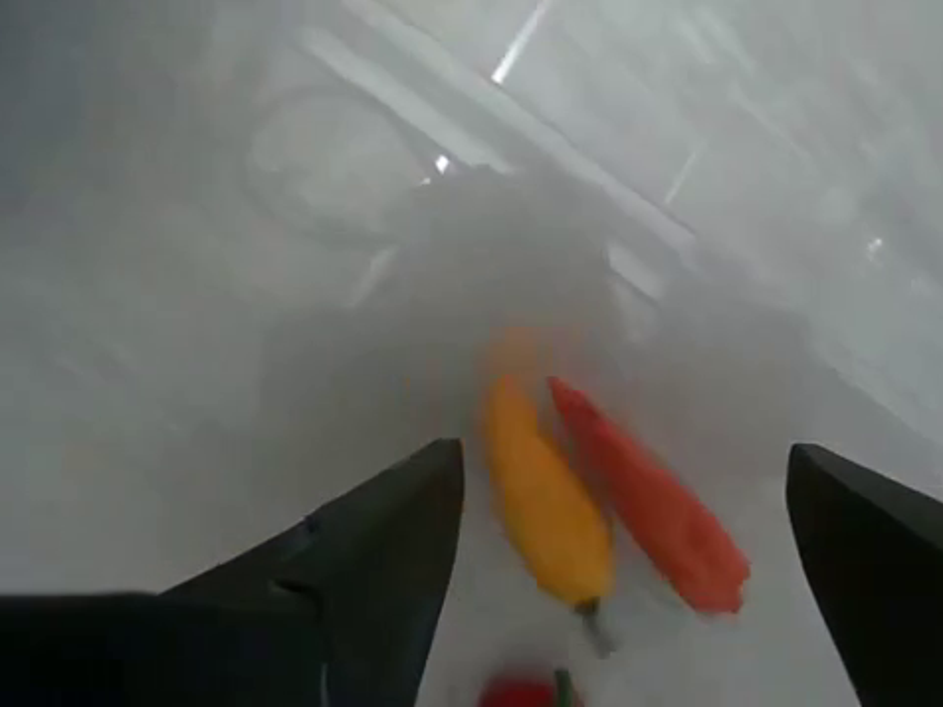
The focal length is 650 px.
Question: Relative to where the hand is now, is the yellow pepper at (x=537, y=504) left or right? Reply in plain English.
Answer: The lateral correction needed for the yellow pepper at (x=537, y=504) is to the left.

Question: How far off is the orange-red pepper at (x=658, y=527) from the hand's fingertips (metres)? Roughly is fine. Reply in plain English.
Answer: The orange-red pepper at (x=658, y=527) lies roughly 0.02 m from the fingertips.

